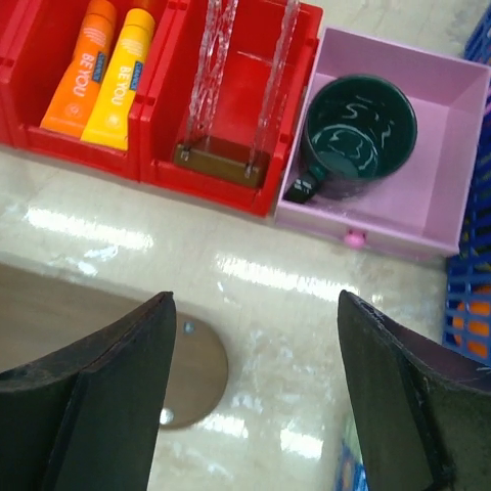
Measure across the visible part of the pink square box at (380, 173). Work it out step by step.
Real size ≈ 17.8 cm
Endpoints: (362, 246), (412, 48)
Size in pixels = sqrt((412 - 362)^2 + (246 - 48)^2) = 204 px
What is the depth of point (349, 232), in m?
0.349
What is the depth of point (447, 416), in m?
0.062
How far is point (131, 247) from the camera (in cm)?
38.8
